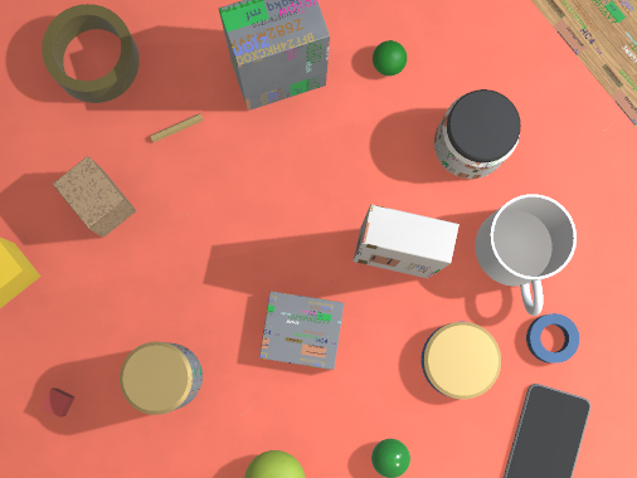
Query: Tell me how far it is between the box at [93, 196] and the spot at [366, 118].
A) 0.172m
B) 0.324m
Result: B) 0.324m
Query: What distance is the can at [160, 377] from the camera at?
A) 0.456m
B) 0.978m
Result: B) 0.978m
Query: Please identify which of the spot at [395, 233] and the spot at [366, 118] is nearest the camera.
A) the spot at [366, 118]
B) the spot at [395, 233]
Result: B) the spot at [395, 233]
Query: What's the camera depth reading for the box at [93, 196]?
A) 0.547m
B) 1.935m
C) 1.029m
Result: C) 1.029m
